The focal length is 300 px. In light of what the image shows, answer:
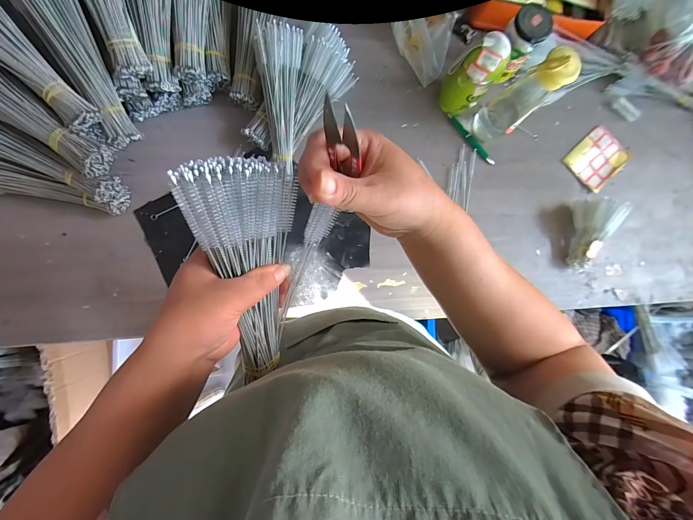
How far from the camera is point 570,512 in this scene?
0.407ft

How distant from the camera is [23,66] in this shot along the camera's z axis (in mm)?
417

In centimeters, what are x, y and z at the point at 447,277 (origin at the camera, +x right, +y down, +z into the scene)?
(8.6, 1.4, 25.8)

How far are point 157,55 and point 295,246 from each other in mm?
367

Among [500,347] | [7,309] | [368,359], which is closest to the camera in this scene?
[368,359]

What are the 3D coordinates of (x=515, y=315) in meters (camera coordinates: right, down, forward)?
(0.147, 0.049, 0.264)

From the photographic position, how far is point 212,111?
1.852 ft

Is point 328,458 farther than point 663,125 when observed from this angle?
No

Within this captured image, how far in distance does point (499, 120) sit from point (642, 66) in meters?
0.335

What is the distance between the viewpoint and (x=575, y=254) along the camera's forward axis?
607 millimetres

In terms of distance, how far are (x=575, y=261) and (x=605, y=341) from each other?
0.337 meters

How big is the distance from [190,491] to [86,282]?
53.6 centimetres

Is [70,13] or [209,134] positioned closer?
[70,13]

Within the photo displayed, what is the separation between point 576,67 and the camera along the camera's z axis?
416 mm

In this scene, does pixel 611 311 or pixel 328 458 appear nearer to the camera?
pixel 328 458

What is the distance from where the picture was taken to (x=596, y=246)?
0.580 metres

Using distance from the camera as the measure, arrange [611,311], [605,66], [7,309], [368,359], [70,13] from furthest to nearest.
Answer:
[611,311]
[605,66]
[7,309]
[70,13]
[368,359]

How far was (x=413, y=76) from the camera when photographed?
60.8 cm

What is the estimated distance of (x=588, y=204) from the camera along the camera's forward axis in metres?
0.587

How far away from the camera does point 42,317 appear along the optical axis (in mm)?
528

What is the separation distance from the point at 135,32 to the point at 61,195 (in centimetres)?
28.5

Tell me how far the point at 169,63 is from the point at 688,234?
109.1 cm

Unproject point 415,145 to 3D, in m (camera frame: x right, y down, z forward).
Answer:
(0.137, -0.227, 0.601)
